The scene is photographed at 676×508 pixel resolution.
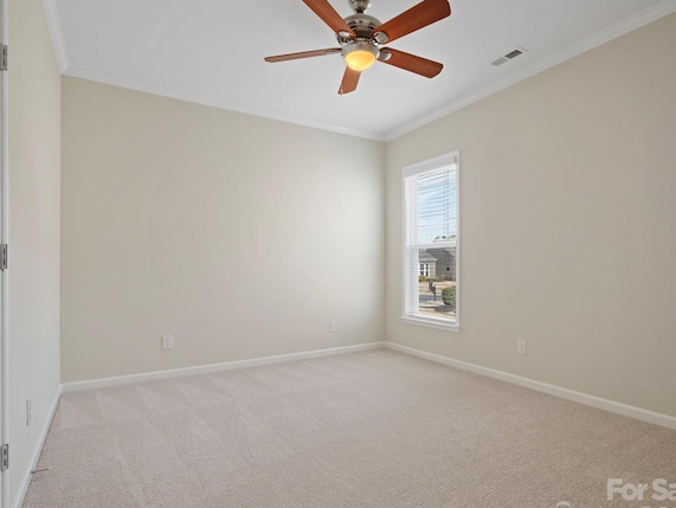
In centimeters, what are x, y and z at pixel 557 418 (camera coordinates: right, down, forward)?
(150, 112, 272)

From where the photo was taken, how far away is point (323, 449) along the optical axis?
2327 mm

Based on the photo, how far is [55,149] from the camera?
3098 millimetres

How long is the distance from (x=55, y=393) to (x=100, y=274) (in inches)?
38.8

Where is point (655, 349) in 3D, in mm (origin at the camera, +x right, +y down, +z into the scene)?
(2081, 630, 2607)

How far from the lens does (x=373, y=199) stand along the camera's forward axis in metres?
5.10

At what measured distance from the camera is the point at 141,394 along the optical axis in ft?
10.9

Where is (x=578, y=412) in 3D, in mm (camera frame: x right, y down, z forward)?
(1700, 1123, 2817)

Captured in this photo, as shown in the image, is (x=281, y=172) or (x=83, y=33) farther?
(x=281, y=172)

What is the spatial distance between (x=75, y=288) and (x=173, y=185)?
1.20 meters

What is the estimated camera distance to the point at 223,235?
162 inches

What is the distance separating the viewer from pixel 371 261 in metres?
5.06

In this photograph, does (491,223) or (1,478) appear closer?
(1,478)

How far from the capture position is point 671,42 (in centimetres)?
258

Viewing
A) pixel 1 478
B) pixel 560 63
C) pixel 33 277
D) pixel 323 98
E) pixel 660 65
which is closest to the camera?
pixel 1 478

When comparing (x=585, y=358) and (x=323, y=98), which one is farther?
(x=323, y=98)

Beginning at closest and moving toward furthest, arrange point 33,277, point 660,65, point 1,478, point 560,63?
point 1,478
point 33,277
point 660,65
point 560,63

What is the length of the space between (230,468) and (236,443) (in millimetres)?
297

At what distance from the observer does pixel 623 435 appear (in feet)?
7.96

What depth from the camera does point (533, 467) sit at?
2.07m

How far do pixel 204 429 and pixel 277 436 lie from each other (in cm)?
50

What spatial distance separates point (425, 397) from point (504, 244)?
5.02 ft

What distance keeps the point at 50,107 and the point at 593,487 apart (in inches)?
155
